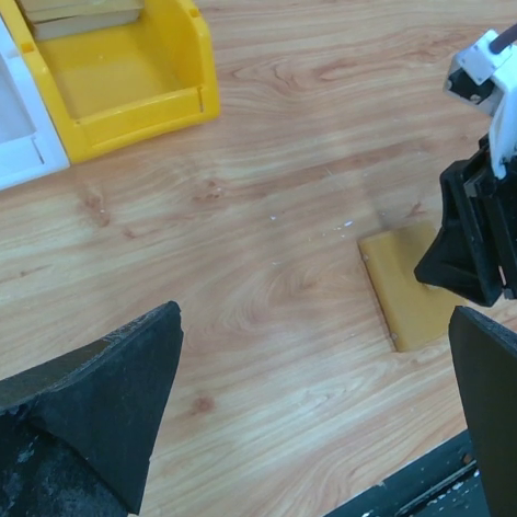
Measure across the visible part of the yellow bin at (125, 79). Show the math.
Physical span ≈ 12.1 cm
Opposite edges: (33, 77), (204, 21)
Span in the image = √((204 - 33)² + (77 - 21)²) = 180 px
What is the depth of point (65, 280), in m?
0.341
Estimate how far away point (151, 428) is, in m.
0.123
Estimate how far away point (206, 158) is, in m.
0.400
